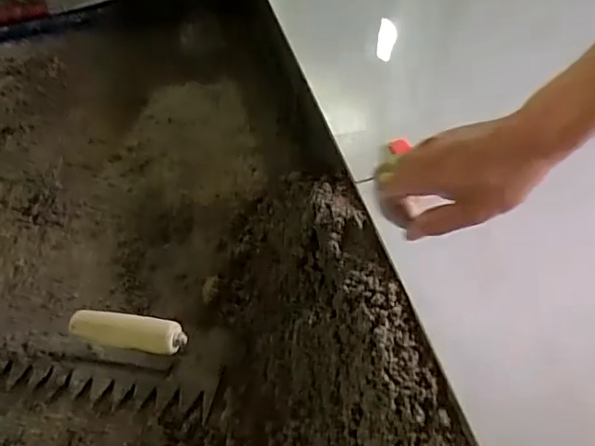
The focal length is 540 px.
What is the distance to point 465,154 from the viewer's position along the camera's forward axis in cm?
39.2

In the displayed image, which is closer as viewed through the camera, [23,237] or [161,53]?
[23,237]

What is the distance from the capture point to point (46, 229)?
2.213ft

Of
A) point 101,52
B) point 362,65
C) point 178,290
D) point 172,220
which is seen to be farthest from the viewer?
point 362,65

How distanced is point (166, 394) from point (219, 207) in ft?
0.830

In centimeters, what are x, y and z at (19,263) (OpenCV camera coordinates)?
(-32.7, 4.8, 64.0)

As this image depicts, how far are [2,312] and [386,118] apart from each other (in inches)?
55.19

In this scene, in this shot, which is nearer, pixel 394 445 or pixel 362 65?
pixel 394 445

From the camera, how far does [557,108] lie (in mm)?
371

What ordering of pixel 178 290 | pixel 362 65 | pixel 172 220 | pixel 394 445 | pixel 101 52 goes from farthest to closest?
1. pixel 362 65
2. pixel 101 52
3. pixel 172 220
4. pixel 178 290
5. pixel 394 445

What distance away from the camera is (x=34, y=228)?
0.674m

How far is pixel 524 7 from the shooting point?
1365mm

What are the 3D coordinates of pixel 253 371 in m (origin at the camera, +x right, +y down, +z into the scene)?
(-0.044, 0.149, 0.534)

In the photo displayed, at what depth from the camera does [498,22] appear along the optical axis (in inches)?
55.86

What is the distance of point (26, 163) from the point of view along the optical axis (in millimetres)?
750

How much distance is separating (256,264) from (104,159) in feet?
0.950

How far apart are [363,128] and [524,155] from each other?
4.726 ft

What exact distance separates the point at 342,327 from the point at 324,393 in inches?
2.47

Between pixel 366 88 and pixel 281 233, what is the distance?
1150 millimetres

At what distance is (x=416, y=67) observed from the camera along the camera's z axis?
155.7cm

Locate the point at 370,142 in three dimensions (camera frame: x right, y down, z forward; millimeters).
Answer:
(252, -278, 1864)

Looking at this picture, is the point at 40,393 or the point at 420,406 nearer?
the point at 420,406

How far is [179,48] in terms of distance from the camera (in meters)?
0.905
